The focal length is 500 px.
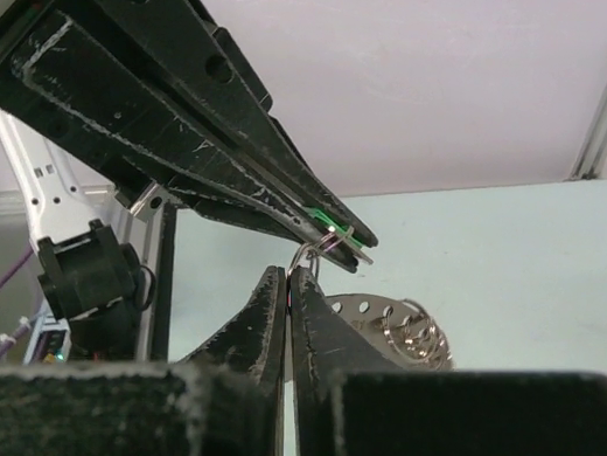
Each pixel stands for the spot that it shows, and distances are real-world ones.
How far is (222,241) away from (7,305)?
27.3 centimetres

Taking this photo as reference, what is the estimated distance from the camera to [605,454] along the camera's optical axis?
0.032 meters

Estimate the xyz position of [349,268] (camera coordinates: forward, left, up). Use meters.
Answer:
(0.184, -0.017, -0.015)

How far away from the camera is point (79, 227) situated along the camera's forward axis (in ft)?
1.509

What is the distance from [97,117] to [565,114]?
0.854m

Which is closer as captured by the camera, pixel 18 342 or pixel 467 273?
pixel 18 342

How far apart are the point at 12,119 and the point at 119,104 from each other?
1.188 ft

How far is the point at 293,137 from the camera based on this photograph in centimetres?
78.8

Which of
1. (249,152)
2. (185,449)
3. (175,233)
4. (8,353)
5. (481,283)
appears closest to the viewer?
(185,449)

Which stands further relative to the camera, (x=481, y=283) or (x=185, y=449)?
(x=481, y=283)

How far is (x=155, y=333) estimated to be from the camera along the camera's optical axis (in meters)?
0.568

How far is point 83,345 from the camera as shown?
516 millimetres

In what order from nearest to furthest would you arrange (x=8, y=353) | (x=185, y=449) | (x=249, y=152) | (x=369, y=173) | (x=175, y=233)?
(x=185, y=449)
(x=249, y=152)
(x=8, y=353)
(x=175, y=233)
(x=369, y=173)

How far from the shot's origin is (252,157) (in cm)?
16.6

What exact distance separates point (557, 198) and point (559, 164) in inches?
5.32

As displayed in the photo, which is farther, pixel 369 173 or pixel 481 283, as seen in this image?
pixel 369 173

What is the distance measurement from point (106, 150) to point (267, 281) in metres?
0.089

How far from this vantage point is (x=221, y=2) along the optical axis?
25.54 inches

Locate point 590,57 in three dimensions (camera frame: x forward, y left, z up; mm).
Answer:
(770, -439, 261)

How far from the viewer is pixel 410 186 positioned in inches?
34.56

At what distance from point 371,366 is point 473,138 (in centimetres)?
81.9

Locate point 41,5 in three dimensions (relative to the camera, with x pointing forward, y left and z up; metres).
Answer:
(0.135, 0.072, 0.061)

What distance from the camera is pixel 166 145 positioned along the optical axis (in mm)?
156
